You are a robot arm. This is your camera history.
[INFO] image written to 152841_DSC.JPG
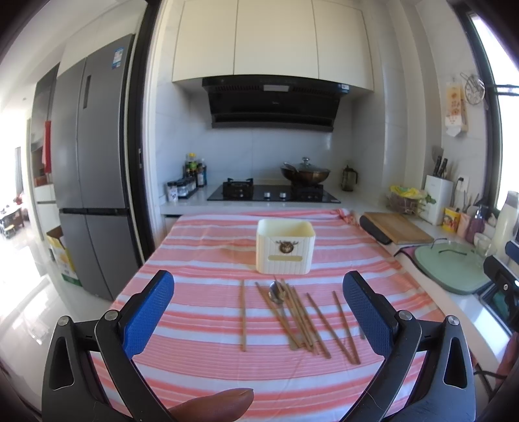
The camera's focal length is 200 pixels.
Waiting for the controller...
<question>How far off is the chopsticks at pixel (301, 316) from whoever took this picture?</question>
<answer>15.6 inches</answer>
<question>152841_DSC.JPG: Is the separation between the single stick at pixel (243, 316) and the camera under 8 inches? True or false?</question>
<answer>False</answer>
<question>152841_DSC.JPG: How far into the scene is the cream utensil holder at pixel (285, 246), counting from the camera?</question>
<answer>20.5 inches</answer>
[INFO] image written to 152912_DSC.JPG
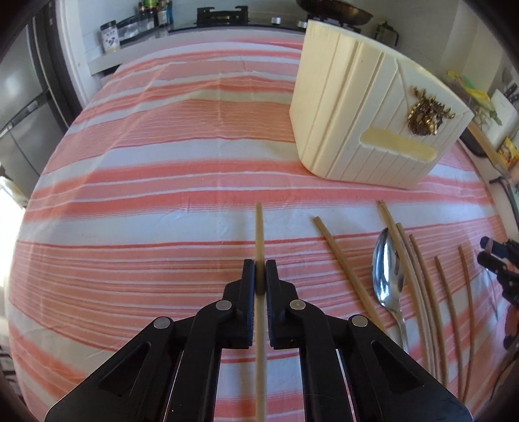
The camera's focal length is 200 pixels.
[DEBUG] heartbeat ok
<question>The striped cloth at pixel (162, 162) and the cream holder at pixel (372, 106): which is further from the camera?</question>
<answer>The striped cloth</answer>
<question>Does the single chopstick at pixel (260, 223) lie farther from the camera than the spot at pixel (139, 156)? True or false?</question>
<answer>False</answer>
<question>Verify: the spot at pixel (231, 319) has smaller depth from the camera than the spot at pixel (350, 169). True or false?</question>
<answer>True</answer>
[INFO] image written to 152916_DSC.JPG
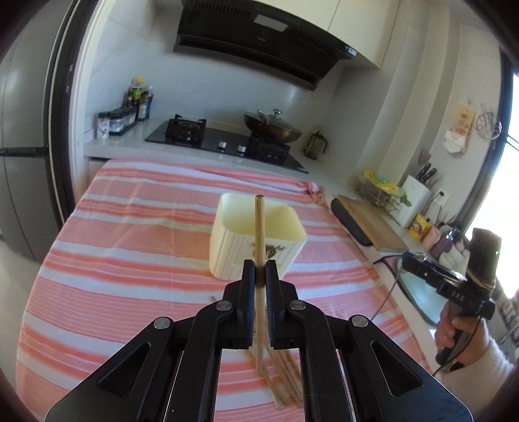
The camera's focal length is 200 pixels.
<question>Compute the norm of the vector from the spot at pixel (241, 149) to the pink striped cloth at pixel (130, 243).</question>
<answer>24.5 inches</answer>
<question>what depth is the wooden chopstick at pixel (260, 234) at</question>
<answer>5.5 inches</answer>
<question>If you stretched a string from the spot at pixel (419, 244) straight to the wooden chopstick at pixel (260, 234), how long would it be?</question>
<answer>39.7 inches</answer>
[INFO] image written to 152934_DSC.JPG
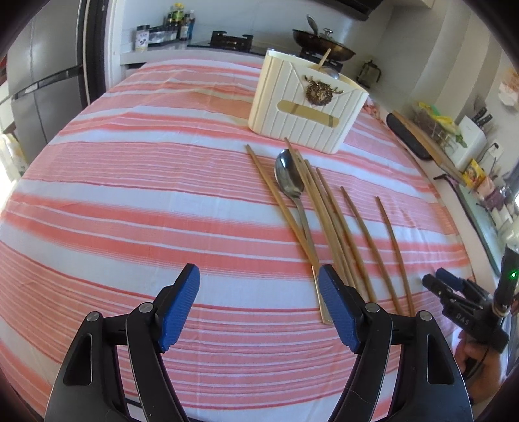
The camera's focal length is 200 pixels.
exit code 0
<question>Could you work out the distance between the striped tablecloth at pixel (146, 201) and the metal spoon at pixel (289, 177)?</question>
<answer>6.1 inches</answer>
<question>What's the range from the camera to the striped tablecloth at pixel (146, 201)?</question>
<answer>6.8 inches</answer>
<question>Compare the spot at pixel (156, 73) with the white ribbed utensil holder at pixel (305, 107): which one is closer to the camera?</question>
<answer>The white ribbed utensil holder at pixel (305, 107)</answer>
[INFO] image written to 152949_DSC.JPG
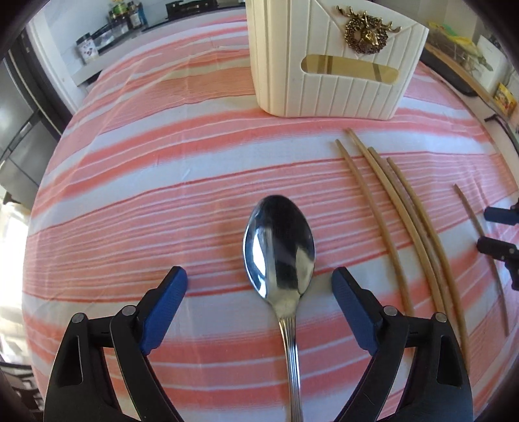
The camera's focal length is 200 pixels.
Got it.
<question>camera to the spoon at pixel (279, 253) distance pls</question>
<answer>4.0 inches</answer>
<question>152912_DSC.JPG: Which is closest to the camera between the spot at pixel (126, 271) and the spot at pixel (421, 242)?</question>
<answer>The spot at pixel (126, 271)</answer>
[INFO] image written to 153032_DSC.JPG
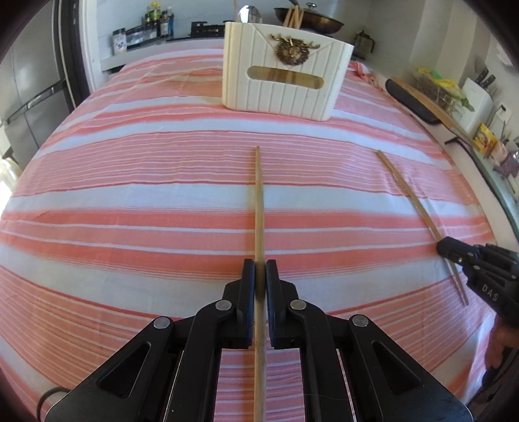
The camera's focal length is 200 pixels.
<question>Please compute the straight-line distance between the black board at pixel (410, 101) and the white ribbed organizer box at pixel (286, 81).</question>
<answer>17.9 inches</answer>
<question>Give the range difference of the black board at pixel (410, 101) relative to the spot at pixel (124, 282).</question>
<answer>10.4 inches</answer>
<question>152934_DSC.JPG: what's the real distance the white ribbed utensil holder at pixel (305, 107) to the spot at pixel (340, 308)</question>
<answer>10.1 inches</answer>
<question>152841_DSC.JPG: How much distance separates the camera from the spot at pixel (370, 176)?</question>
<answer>44.3 inches</answer>
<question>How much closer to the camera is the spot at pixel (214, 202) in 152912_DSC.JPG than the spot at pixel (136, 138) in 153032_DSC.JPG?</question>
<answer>1.6 inches</answer>
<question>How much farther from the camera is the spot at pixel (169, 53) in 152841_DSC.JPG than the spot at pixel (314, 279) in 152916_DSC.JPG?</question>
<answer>13.9 inches</answer>
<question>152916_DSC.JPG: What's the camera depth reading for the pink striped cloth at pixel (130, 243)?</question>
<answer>13.7 inches</answer>
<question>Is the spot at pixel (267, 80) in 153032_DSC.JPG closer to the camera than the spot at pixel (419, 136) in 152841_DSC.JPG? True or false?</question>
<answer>True</answer>
